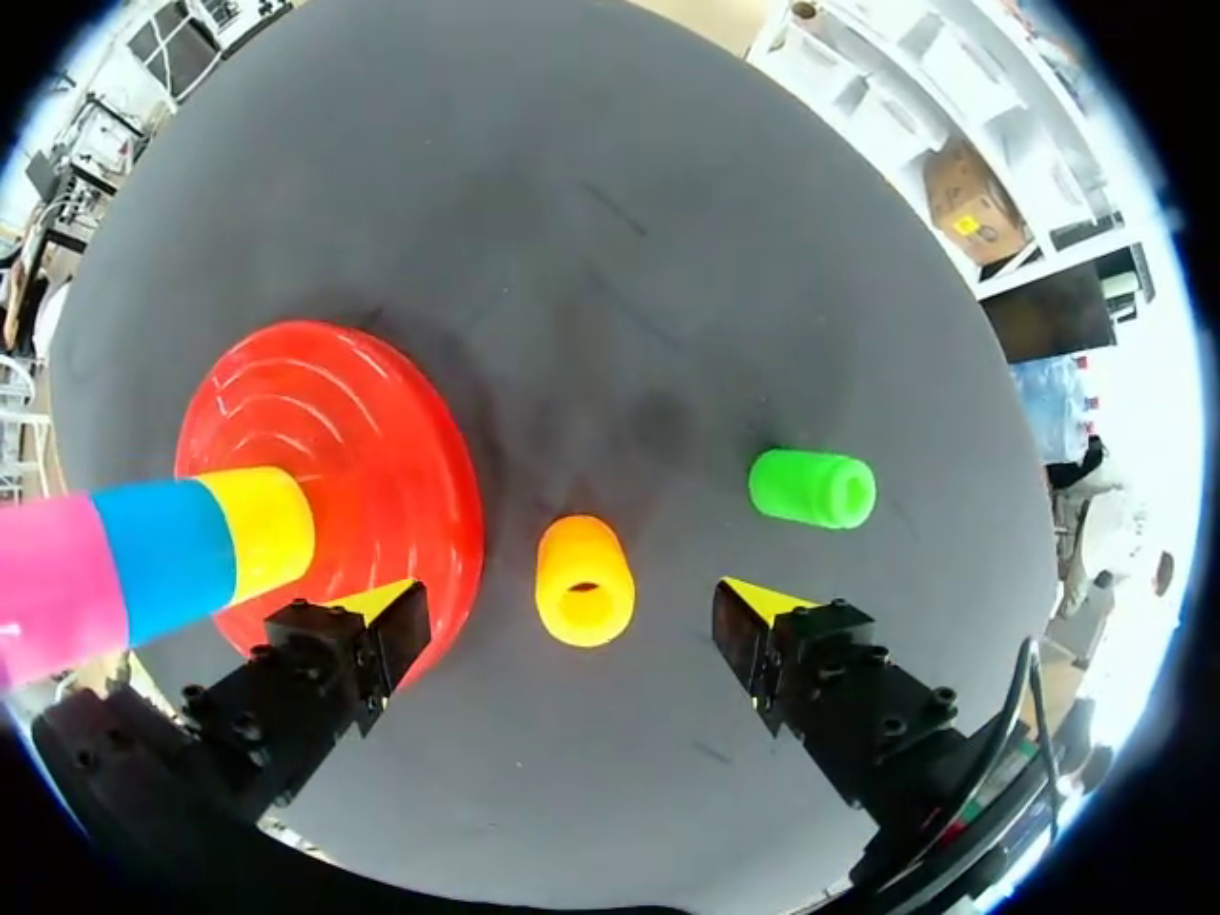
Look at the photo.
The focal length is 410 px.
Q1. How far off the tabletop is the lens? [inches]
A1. 6.0 in.

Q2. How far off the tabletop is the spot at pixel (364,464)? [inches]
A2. 0.9 in.

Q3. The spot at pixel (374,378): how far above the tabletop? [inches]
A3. 0.9 in.

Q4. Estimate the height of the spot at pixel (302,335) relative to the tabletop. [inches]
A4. 0.9 in.

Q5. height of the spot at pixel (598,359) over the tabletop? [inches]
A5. 0.0 in.

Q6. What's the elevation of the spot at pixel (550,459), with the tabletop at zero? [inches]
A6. 0.0 in.

